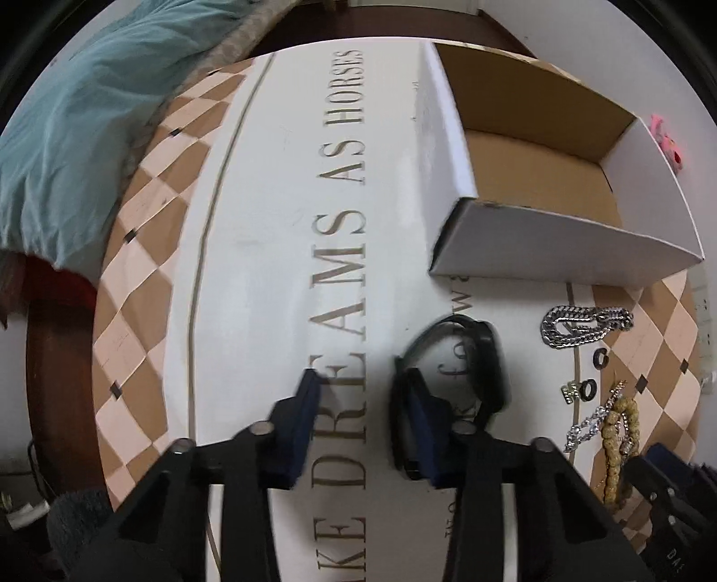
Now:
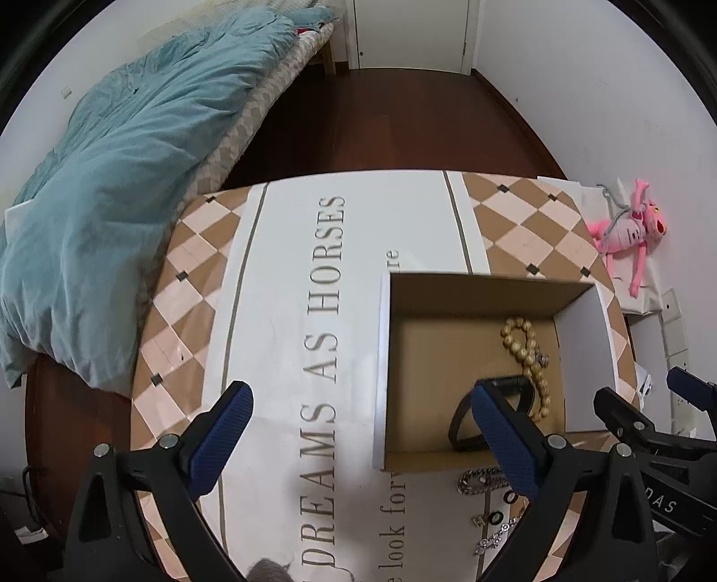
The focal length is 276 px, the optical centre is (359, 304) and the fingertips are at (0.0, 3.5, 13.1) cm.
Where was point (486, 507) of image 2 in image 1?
[576, 371]
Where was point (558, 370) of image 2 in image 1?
[616, 213]
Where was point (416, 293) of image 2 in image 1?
[468, 82]
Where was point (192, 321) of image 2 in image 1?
[181, 163]
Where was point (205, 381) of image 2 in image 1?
[187, 219]
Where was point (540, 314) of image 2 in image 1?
[587, 156]
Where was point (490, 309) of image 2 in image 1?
[539, 134]
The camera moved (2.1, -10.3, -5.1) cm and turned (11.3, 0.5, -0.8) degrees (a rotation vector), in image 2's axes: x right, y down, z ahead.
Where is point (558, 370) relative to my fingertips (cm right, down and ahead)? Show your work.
Same point in image 1: (616, 213)
Lens distortion: too large to triangulate
Depth ≈ 20.3 cm
Right of the camera ≈ 18.5 cm
Down from the camera ≈ 6.2 cm
From the fingertips = (right, down, depth) − fingertips = (18.5, 6.2, 20.3) − (0.0, 3.5, 13.1) = (18.5, 2.7, 7.2) cm
Between the fingers? no
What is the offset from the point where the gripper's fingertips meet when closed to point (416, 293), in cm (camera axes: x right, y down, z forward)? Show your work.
Same point in image 1: (468, 82)
Lens distortion: too large to triangulate
Depth ≈ 19.9 cm
Right of the camera = (x − centre x) × depth ÷ focal length = (416 − 359) × 19.9 ÷ 276 = 4.1 cm
Down from the camera = (y − centre y) × depth ÷ focal length = (293 − 304) × 19.9 ÷ 276 = -0.8 cm
From the fingertips = (right, down, depth) − fingertips = (4.1, -0.8, 19.9) − (0.0, 3.5, 13.1) = (4.1, -4.3, 6.8) cm
Between the fingers? no
